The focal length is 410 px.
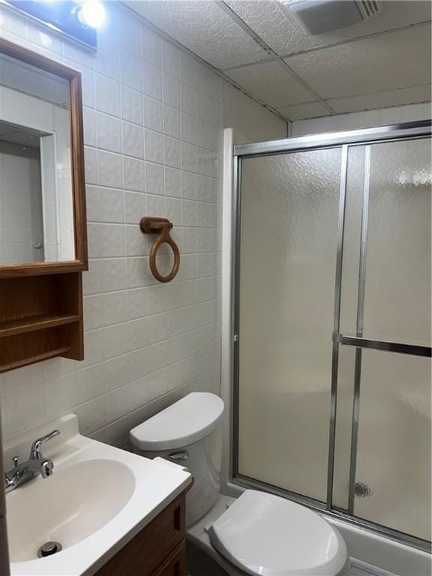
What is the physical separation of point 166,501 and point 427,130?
1620mm

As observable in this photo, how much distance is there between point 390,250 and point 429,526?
1.22m

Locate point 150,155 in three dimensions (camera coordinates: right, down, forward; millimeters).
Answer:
(-257, -519, 1602)

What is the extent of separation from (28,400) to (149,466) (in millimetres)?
409

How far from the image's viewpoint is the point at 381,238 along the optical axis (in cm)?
177

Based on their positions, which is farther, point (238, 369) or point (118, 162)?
point (238, 369)

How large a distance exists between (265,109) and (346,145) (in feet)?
2.81

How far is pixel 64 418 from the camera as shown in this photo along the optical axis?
1311mm

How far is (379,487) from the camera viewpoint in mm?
1896

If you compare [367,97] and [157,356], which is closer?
[157,356]

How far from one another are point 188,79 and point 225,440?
1.84 m

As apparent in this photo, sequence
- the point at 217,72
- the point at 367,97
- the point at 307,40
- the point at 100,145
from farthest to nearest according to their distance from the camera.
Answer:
the point at 367,97 > the point at 217,72 > the point at 307,40 > the point at 100,145

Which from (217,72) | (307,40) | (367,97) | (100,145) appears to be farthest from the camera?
(367,97)

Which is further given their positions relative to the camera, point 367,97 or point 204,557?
point 367,97

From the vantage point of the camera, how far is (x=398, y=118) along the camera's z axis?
96.7 inches

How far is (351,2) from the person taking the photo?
1.31 meters

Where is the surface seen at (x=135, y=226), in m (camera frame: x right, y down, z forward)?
(-0.30, -0.23, 1.54)

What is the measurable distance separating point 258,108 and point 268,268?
100cm

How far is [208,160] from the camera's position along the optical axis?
1993 mm

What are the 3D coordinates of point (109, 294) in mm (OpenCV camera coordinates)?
(-381, 23, 1454)

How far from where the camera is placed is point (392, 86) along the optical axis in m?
2.14

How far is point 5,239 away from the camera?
3.47 ft

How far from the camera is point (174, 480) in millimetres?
1146
